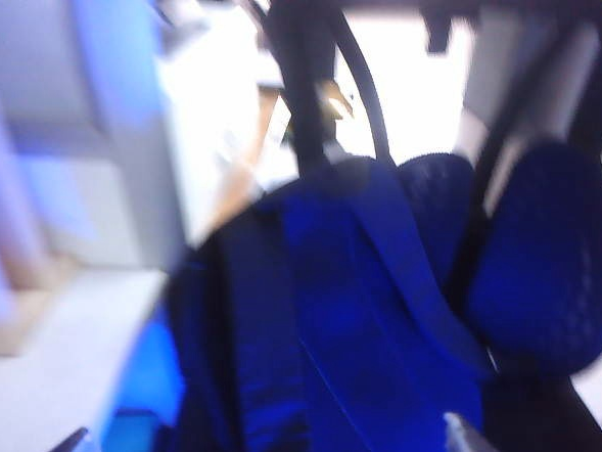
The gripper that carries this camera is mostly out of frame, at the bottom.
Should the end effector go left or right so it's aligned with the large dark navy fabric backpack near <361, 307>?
right
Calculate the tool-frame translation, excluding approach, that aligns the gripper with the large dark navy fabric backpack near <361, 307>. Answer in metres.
0.056 to the right / 0.217 down
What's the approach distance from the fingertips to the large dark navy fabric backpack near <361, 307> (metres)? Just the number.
0.337
